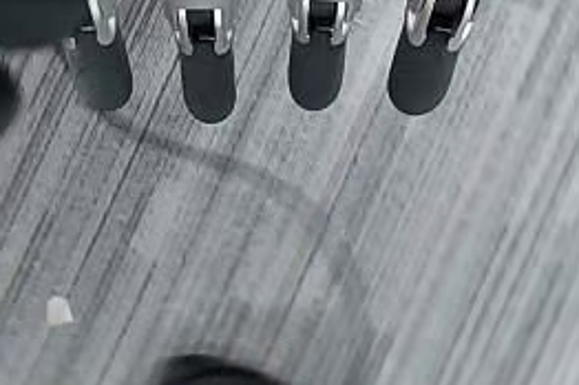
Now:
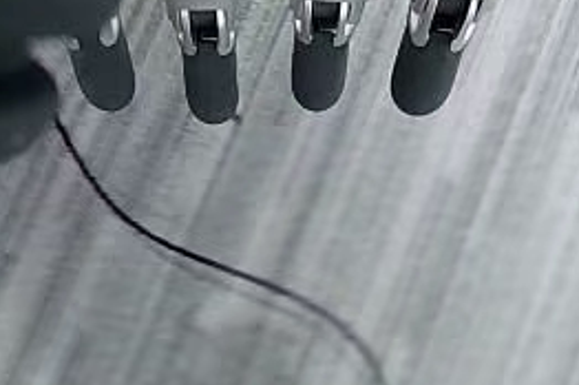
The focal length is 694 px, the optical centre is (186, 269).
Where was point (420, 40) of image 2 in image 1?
on the gripper
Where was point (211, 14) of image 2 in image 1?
on the gripper
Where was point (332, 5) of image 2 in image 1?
on the gripper
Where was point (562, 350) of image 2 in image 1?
[486, 236]
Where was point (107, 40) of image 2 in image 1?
on the gripper
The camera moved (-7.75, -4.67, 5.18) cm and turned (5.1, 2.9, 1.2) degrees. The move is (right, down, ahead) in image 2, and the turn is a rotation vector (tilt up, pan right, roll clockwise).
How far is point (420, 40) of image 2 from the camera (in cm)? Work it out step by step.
Match in image 1: it moves with the camera, so can't triangulate
Depth by eye ≈ 13.0 cm
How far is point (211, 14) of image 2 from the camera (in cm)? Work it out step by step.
Match in image 1: it moves with the camera, so can't triangulate
Depth by eye ≈ 13.9 cm
